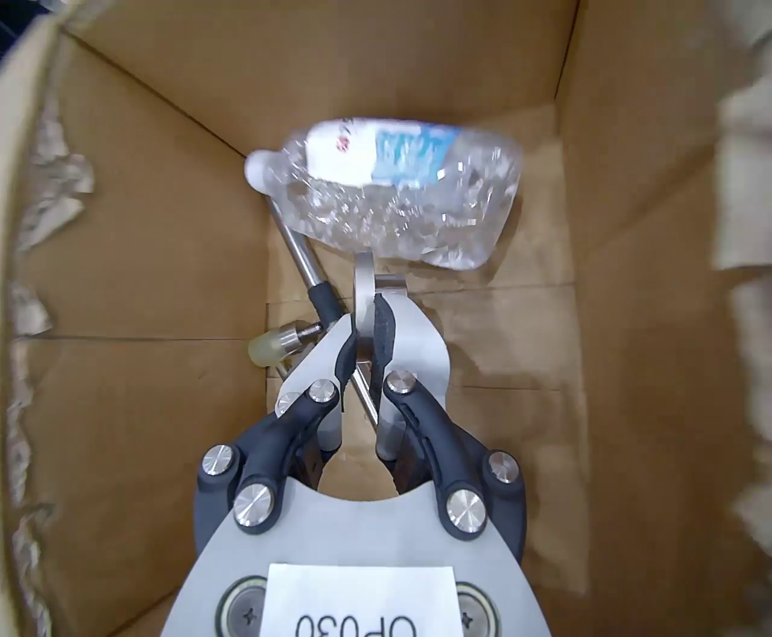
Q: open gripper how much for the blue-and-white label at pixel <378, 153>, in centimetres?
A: I'd say 3.4 cm.
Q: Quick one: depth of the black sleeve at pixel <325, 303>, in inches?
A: Maybe 8.0 in.
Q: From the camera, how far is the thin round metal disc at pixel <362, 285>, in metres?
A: The camera is 0.121 m from the thin round metal disc at pixel <362, 285>.
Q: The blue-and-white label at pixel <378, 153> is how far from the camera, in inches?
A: Looks like 5.9 in.
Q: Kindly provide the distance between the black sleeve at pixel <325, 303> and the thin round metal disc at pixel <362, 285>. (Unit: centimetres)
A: Around 8.7 cm.
